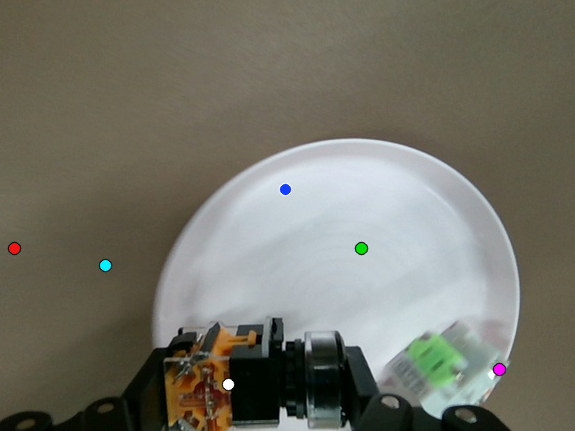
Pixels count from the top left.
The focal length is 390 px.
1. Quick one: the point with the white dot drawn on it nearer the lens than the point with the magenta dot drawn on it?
yes
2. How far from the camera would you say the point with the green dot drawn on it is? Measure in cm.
20.2cm
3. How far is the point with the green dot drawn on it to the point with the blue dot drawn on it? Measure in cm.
5.2cm
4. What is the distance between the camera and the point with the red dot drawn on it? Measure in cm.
18.3cm
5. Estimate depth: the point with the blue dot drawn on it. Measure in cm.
18.8cm
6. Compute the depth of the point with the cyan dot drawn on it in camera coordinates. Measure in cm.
19.0cm
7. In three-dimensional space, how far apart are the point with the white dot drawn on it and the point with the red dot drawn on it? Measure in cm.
12.9cm
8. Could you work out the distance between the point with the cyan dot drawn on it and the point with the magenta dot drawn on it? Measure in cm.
20.2cm
